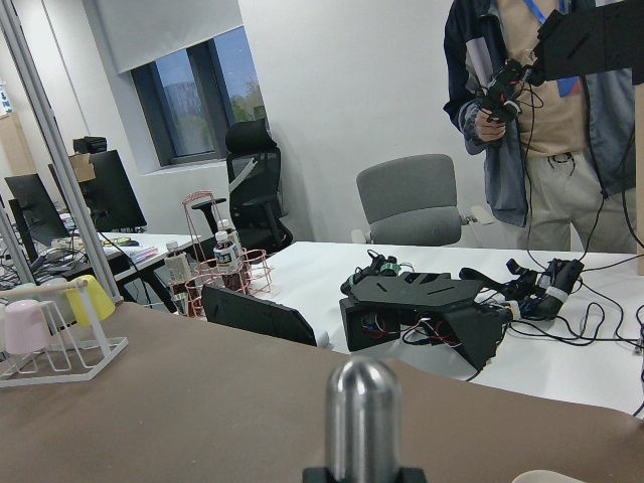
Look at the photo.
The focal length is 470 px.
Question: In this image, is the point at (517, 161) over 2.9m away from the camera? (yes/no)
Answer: No.

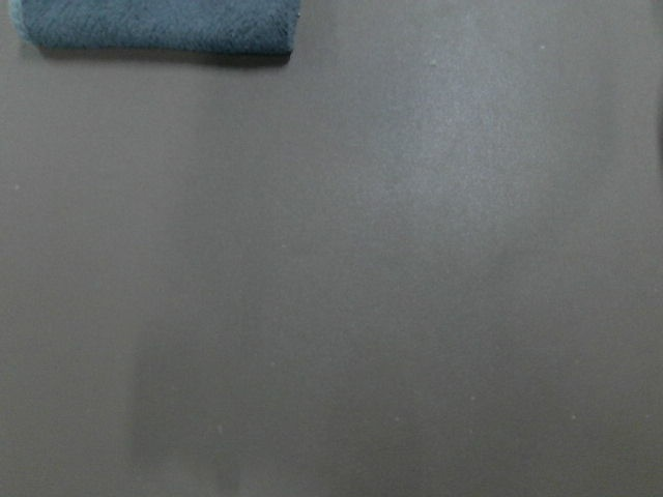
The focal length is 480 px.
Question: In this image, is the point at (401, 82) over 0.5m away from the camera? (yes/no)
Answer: No.

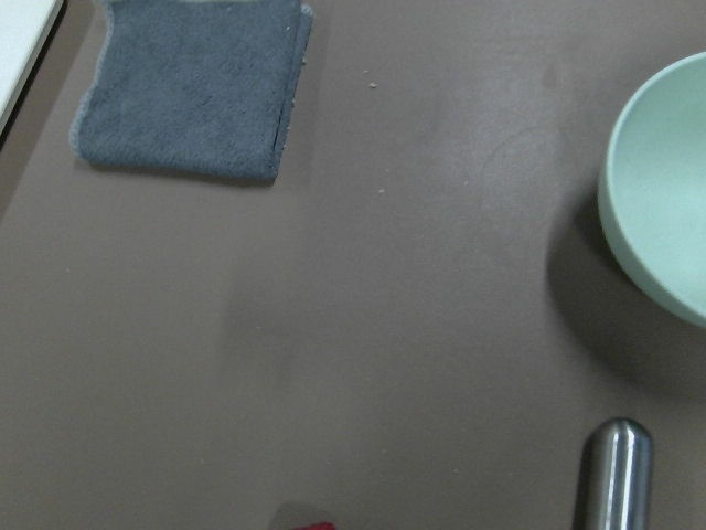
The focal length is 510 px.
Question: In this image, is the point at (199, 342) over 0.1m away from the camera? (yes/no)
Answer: Yes.

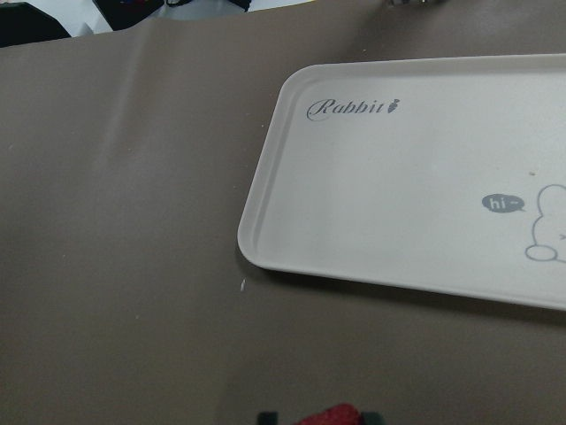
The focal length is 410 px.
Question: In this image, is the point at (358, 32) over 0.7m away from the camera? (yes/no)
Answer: No.

